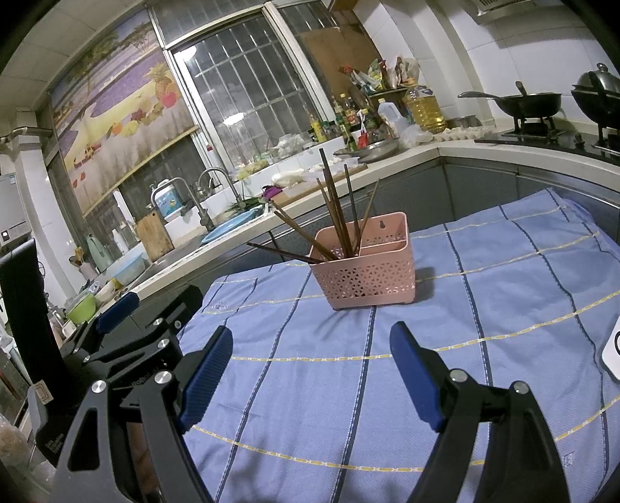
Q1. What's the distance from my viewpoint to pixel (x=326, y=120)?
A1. Approx. 129.0 cm.

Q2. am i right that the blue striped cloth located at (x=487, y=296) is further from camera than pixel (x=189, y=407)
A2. Yes.

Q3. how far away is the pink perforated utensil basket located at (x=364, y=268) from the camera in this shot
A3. Approx. 35.5 cm.

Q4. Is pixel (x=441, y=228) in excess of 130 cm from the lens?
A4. No.

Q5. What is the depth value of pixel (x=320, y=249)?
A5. Approx. 42.9 cm.

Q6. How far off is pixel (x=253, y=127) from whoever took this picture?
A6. Approx. 138.0 cm.

